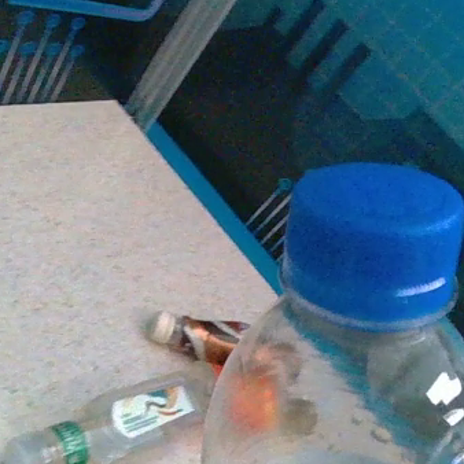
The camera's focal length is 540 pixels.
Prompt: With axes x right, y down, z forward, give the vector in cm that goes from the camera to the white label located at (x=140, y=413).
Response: (-7.0, 13.3, 43.2)

